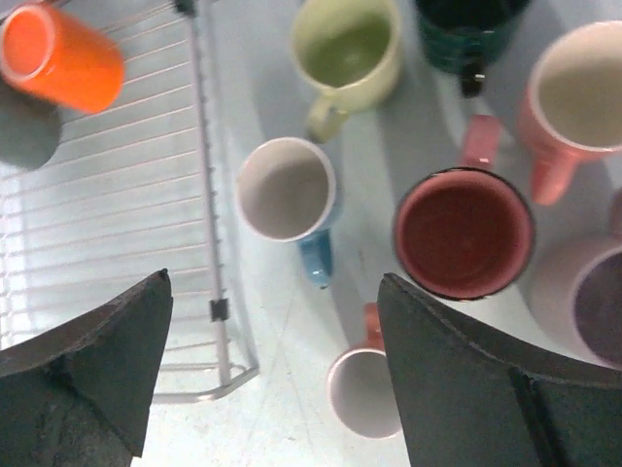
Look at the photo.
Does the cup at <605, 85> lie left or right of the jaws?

Right.

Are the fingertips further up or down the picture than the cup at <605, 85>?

Down.

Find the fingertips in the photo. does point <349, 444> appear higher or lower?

Lower.

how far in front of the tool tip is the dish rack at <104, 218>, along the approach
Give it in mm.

257 millimeters.

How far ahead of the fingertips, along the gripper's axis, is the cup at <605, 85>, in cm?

16.2 centimeters.

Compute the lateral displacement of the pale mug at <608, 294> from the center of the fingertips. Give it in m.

Right: 0.271 meters.

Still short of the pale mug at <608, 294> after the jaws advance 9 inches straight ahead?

No.

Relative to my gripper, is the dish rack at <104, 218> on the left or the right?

Left.

